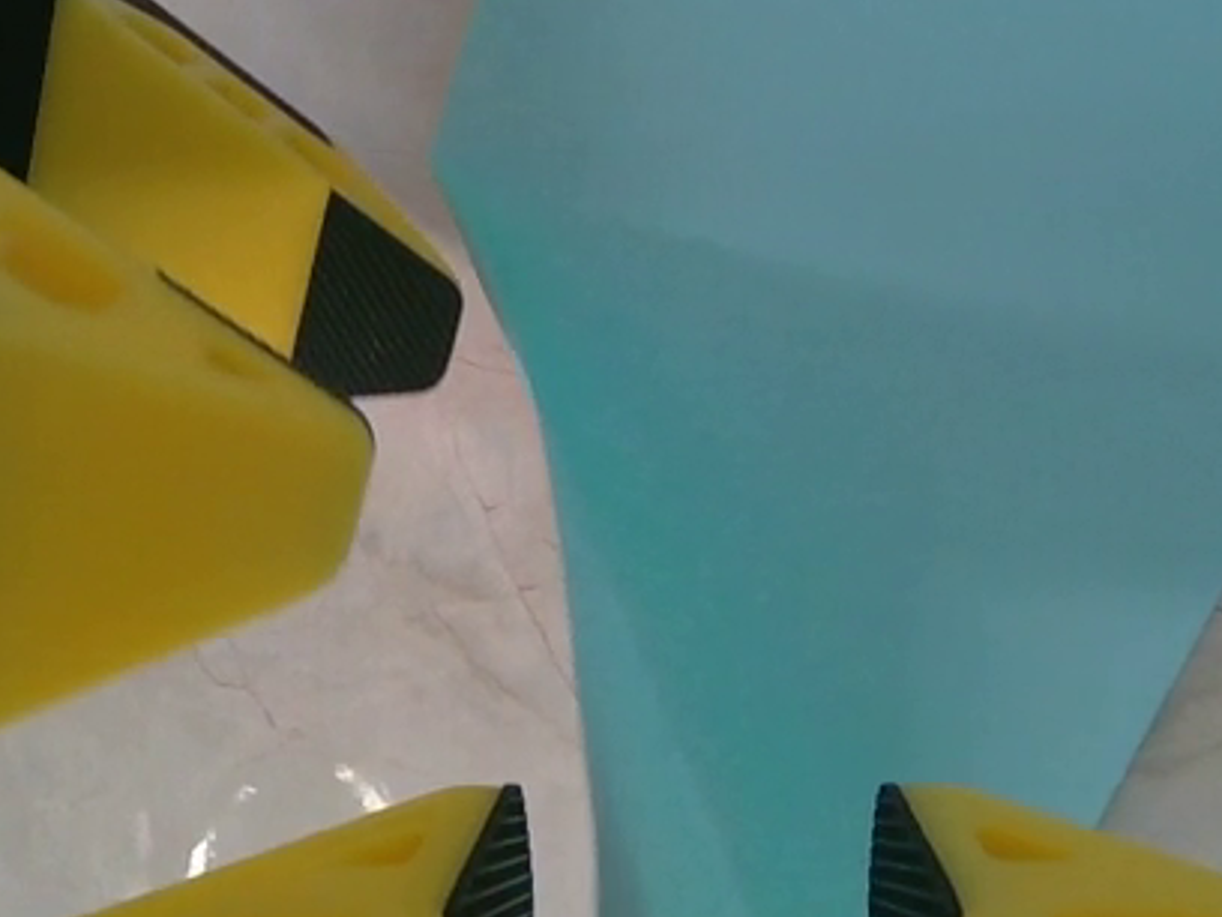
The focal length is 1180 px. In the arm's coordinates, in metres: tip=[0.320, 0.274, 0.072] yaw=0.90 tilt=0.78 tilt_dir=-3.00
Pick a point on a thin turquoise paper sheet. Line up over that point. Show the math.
Thin turquoise paper sheet: at (977, 76)
Going straight down, the gripper lands at: (995, 709)
Offset right in the picture ≈ 0.000 m
Offset up in the picture ≈ 0.077 m
Picture right, in the arm's axes = (cos(yaw), sin(yaw)) = (cos(0.90), sin(0.90)) = (0.622, 0.783)
Picture up, in the arm's axes = (-sin(yaw), cos(yaw)) = (-0.783, 0.622)
Move = offset right * picture right + offset up * picture up = 0.000 * (0.622, 0.783) + 0.077 * (-0.783, 0.622) = (-0.060, 0.048) m
New position = tip + move = (0.320, 0.274) + (-0.060, 0.048) = (0.260, 0.322) m
Distance to move = sqrt((-0.060)^2 + 0.048^2) = 0.077 m
Already lined up (within 0.02 m)? 0.077 >= 0.02, so no
